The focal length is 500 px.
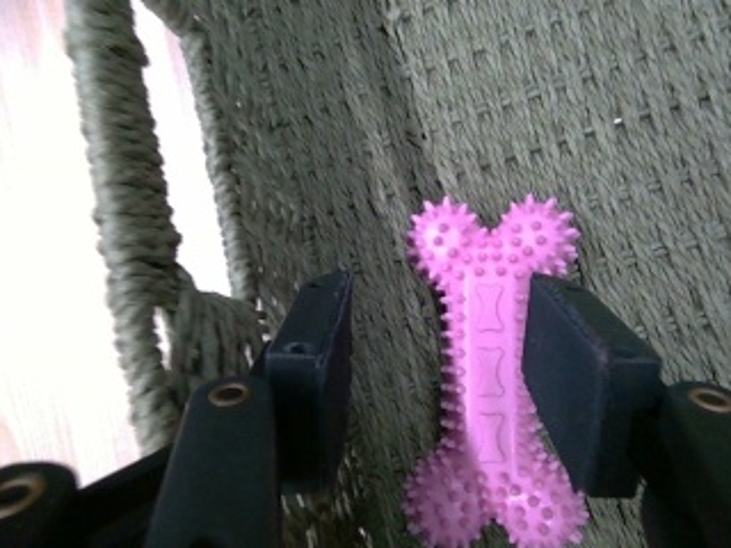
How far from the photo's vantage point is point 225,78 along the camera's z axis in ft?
0.53

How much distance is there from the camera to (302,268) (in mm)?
184

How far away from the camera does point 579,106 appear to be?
0.600 feet

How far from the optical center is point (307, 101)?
0.21 m

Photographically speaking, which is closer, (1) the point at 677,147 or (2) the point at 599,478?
(2) the point at 599,478

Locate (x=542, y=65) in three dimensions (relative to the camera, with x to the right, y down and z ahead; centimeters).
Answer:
(6.8, -8.1, 18.8)

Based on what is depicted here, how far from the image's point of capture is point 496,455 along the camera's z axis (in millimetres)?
146

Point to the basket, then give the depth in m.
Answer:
[709,172], 0.169 m

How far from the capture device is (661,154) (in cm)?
17.4

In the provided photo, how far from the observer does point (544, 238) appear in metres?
0.15

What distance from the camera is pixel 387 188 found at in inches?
7.78

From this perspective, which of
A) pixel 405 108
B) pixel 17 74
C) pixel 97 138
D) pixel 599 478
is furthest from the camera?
pixel 17 74

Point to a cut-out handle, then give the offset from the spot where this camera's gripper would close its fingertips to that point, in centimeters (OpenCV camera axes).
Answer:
(138, 261), offset (-5.4, -0.9, -2.2)

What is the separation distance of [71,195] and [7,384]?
0.09m

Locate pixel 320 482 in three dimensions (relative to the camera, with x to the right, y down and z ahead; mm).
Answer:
(-7, 31, 74)

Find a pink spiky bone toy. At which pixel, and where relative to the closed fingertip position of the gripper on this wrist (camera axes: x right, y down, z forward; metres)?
(489, 377), offset (0.024, 0.025, 0.038)

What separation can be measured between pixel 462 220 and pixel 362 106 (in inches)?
2.93

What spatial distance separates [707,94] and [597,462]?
16.5cm

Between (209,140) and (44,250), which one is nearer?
(209,140)

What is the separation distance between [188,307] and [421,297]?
0.353 ft
